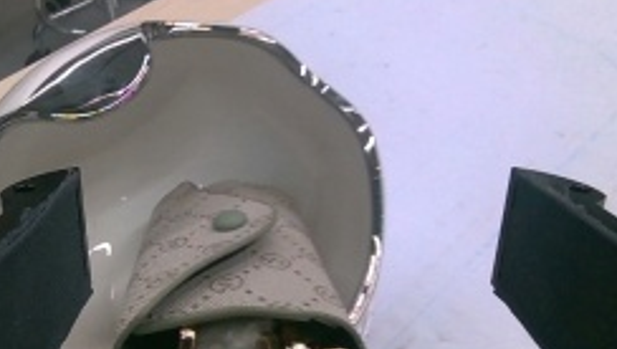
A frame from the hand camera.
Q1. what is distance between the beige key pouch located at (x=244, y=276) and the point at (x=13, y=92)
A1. about 8.3 cm

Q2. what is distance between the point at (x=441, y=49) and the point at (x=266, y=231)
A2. about 22.7 cm

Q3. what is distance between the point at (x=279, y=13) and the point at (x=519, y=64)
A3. about 14.8 cm

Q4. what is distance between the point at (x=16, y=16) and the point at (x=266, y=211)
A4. about 140.1 cm

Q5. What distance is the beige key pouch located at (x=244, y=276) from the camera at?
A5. about 13.7 cm

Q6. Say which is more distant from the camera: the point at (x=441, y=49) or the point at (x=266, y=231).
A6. the point at (x=441, y=49)

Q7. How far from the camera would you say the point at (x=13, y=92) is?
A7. about 14.7 cm

